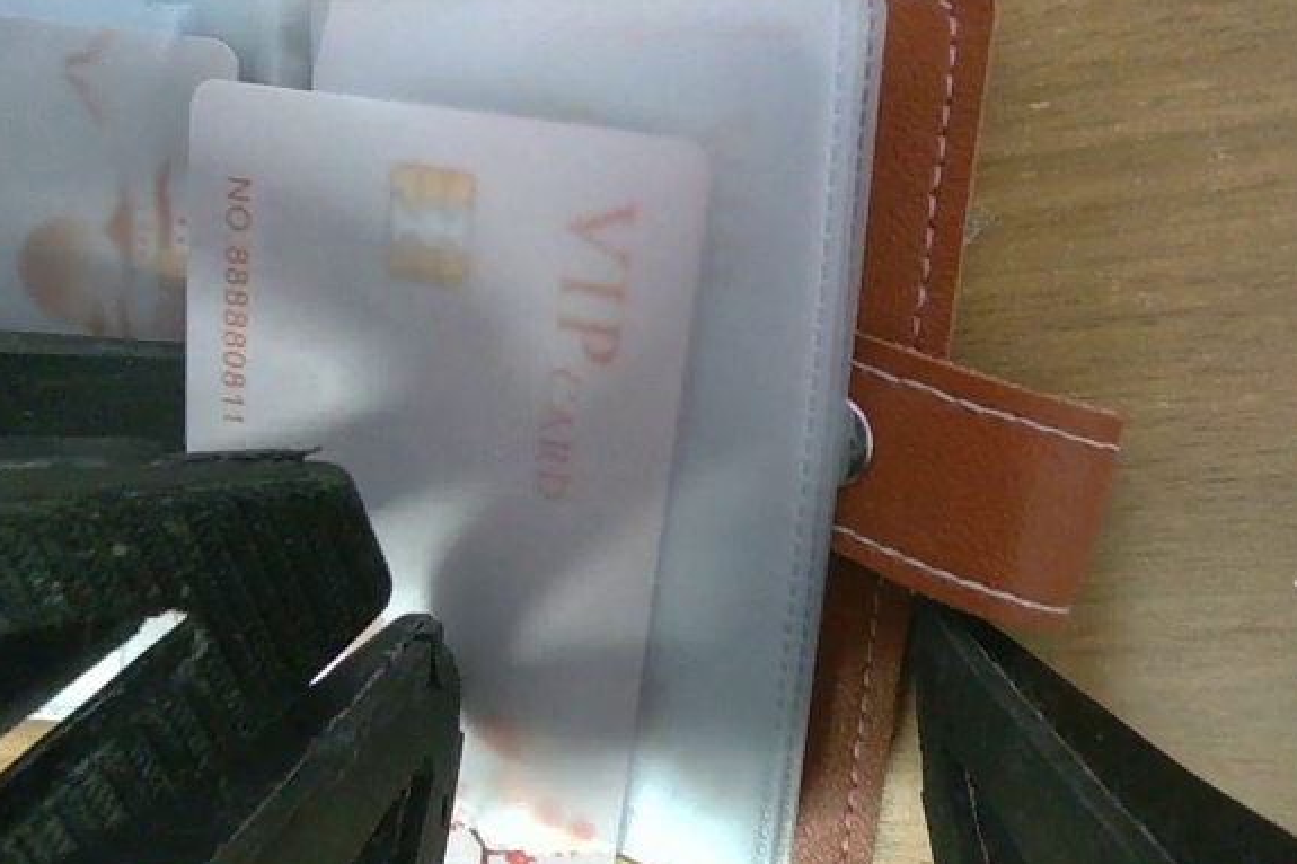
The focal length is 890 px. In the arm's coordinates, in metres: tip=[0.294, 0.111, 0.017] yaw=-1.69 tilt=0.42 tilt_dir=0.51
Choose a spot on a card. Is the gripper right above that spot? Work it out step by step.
Card: pixel (440, 298)
Going straight down, the gripper lands at: (687, 661)
Gap right in the picture ≈ -0.023 m
Gap up in the picture ≈ 0.040 m
Picture right, in the arm's axes = (cos(yaw), sin(yaw)) = (cos(-1.69), sin(-1.69)) = (-0.119, -0.993)
Picture up, in the arm's axes = (-sin(yaw), cos(yaw)) = (0.993, -0.119)
Move = gap right * picture right + gap up * picture up = -0.023 * (-0.119, -0.993) + 0.040 * (0.993, -0.119) = (0.042, 0.018) m
New position = tip + move = (0.294, 0.111) + (0.042, 0.018) = (0.336, 0.129) m
Distance to move = sqrt(0.042^2 + 0.018^2) = 0.046 m
Lined up (within 0.02 m)? 0.046 >= 0.02, so no
